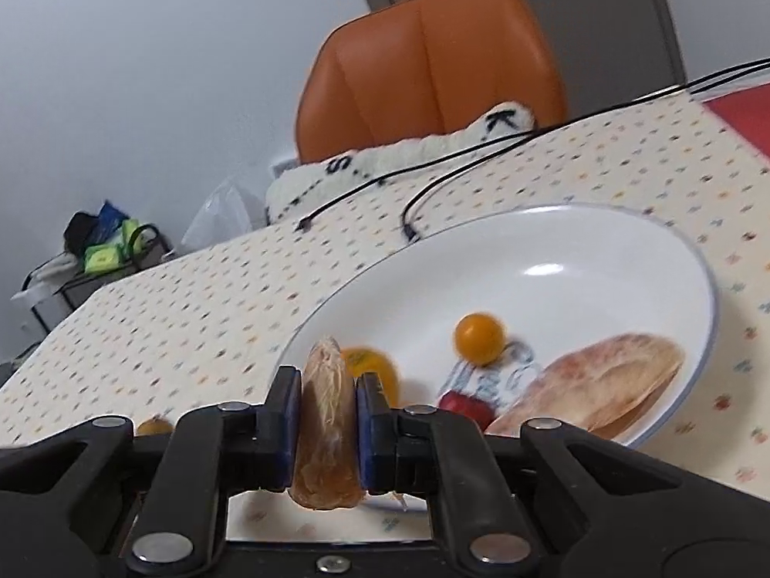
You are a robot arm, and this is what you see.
the orange at (477, 335) width, estimated: 2.5 cm.
sensor-to-plate distance: 28.4 cm.
the plate at (567, 275) to the orange at (477, 335) dist: 6.6 cm.
